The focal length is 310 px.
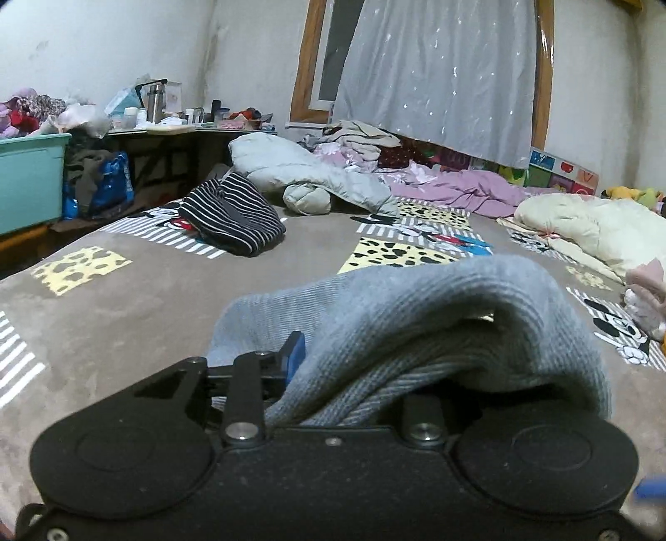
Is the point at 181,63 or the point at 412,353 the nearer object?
the point at 412,353

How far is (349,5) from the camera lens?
1381mm

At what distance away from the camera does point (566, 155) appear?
1343mm

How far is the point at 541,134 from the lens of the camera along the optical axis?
135.4 centimetres

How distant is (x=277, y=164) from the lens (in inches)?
29.36

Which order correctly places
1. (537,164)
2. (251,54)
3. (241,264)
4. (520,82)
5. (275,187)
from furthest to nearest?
(251,54) > (537,164) > (520,82) > (275,187) > (241,264)

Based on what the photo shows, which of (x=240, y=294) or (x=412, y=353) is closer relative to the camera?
(x=412, y=353)

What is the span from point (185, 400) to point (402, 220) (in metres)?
0.835

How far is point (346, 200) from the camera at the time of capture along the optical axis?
82.7cm

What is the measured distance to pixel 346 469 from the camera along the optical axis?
50 mm

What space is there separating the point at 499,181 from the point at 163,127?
149.0 cm

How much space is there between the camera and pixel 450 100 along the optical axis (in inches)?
54.93

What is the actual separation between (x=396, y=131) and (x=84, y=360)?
1.658 m

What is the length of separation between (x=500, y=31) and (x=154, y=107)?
186.9 centimetres

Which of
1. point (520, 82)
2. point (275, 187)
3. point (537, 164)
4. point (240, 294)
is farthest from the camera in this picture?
point (537, 164)

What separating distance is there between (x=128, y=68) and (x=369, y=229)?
1.568 m

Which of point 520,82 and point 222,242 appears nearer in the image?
point 222,242

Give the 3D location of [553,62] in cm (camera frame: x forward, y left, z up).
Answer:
(116.0, -127.5, 120.1)

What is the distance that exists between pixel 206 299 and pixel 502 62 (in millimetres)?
1791

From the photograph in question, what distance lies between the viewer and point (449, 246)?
665mm

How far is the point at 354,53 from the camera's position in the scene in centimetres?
143.4

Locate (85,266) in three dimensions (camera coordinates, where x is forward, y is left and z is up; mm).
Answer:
(334, 353, 2)

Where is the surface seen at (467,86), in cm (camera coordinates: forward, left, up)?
(134.2, -70.6, 97.0)
